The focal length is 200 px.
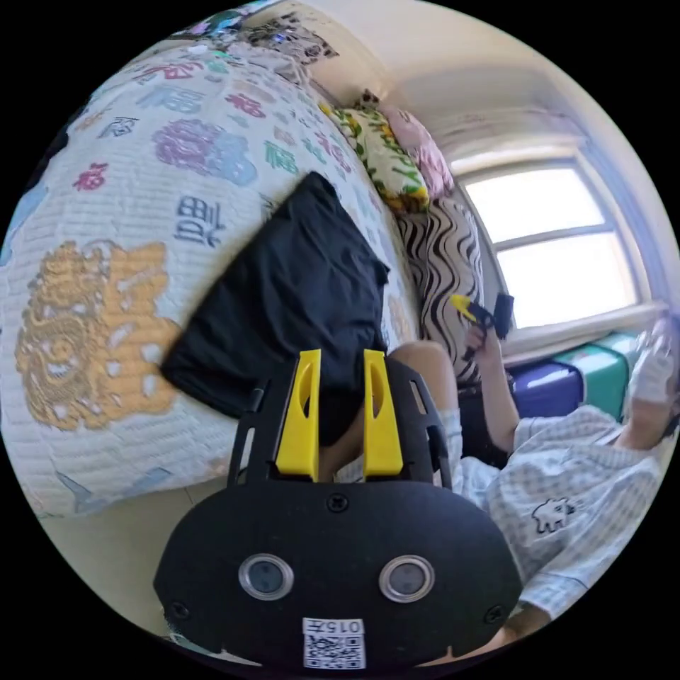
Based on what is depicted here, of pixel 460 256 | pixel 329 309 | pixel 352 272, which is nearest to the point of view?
pixel 329 309

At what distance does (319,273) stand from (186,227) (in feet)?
0.717

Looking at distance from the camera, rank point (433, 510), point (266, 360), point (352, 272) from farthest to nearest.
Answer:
point (352, 272)
point (266, 360)
point (433, 510)

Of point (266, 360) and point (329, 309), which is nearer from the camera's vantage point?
point (266, 360)

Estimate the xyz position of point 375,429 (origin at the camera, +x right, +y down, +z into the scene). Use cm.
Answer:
(1.3, 3.2, 7.3)

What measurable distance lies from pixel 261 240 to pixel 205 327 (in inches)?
5.72

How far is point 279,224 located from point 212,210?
111mm

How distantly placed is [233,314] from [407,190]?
1205 millimetres

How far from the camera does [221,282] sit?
0.630 ft

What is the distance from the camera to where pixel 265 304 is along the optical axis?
0.759 feet

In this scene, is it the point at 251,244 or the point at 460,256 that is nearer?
the point at 251,244

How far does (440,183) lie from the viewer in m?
1.007

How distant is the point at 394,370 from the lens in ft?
0.328

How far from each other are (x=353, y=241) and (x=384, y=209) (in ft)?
2.348

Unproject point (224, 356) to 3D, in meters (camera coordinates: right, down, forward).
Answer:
(-0.120, 0.010, 0.182)

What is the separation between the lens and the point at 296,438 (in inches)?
2.75

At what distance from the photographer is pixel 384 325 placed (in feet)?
1.775

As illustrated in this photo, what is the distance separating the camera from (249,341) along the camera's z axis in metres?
0.210

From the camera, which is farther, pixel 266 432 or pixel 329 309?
pixel 329 309

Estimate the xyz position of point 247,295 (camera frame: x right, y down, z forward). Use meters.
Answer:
(-0.111, -0.060, 0.214)

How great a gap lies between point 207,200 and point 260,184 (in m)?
0.114

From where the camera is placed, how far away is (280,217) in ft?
0.897

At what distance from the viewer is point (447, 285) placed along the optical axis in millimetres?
836
